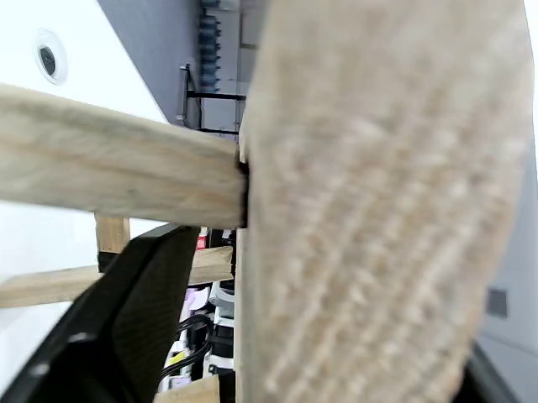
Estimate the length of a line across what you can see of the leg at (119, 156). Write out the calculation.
Physical span ≈ 2.0 cm
Edges: (111, 215), (125, 114)
Span in the image = sqrt((125 - 111)^2 + (215 - 114)^2) = 102 px
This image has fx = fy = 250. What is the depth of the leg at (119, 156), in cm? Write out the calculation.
Depth = focal length * physical span / span in the image = 250 * 2.0 / 102 = 4.9 cm
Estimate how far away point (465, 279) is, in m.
0.047
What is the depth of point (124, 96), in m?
0.451
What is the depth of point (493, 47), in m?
0.041
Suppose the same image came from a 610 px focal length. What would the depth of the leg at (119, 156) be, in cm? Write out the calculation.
Depth = focal length * physical span / span in the image = 610 * 2.0 / 102 = 12.0 cm
